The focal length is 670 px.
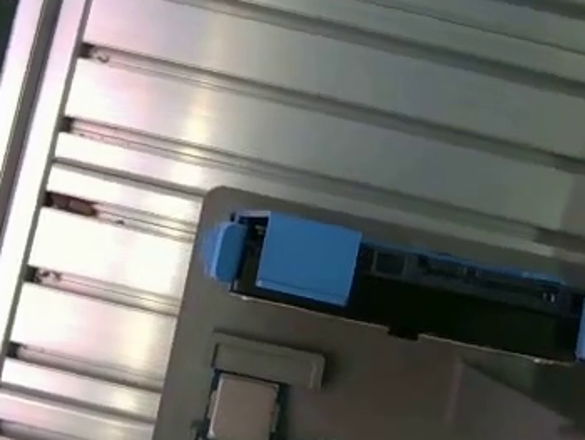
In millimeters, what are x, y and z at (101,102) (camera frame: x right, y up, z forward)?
(-100, 61, 342)

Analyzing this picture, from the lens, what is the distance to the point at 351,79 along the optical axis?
1.145 feet

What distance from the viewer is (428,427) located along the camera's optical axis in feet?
1.098

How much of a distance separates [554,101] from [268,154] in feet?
0.501

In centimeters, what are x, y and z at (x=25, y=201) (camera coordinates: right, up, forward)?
(-13.8, 1.0, 33.7)

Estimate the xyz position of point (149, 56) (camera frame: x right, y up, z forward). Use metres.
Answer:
(-0.075, 0.086, 0.344)

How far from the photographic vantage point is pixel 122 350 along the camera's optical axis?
0.338 metres

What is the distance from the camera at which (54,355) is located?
0.338m

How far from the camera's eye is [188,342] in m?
0.331

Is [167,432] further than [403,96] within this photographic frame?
No

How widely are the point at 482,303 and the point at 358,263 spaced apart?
1.46 inches

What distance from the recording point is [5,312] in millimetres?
334

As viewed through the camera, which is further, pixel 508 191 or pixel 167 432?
pixel 508 191

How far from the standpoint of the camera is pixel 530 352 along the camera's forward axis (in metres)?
0.190

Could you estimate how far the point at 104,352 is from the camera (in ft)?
1.107

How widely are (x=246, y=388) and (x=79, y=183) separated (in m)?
0.135

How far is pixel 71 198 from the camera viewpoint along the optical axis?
0.343 metres

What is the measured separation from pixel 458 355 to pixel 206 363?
0.414 ft

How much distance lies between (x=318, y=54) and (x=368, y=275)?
0.624ft

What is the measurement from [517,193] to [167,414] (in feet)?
0.695
